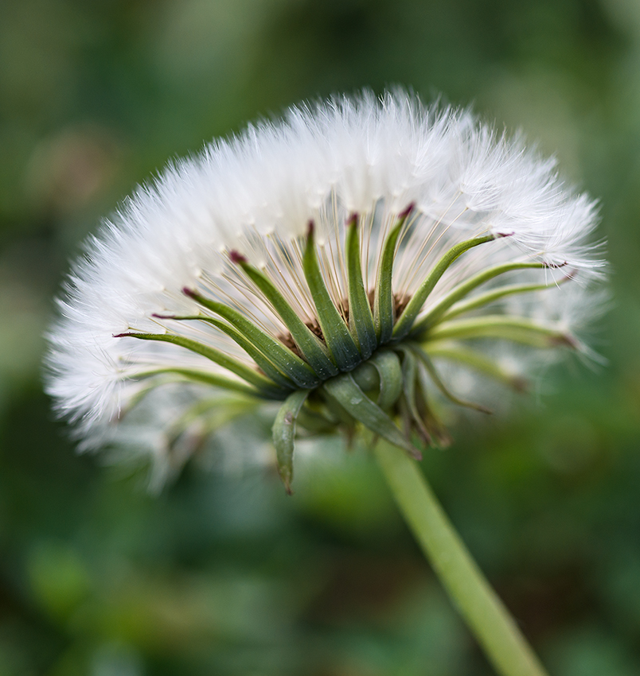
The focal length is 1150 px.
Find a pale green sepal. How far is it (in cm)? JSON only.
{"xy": [216, 359], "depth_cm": 8.4}
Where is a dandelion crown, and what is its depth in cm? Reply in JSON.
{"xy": [322, 278], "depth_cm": 8.3}
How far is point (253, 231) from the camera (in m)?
0.081
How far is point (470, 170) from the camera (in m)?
0.085
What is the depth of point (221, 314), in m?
0.081
